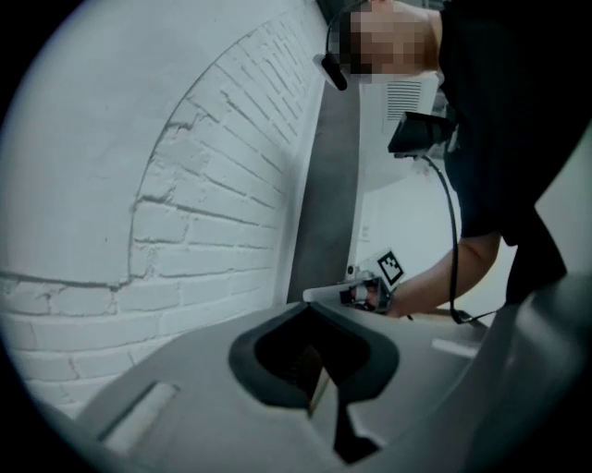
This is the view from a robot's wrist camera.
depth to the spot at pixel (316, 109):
58.1 centimeters
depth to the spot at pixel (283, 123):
40.6 centimeters
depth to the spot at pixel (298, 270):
50.4 centimeters
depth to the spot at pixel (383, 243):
226.0 centimeters
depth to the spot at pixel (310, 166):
56.0 centimeters
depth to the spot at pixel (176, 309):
19.6 centimeters
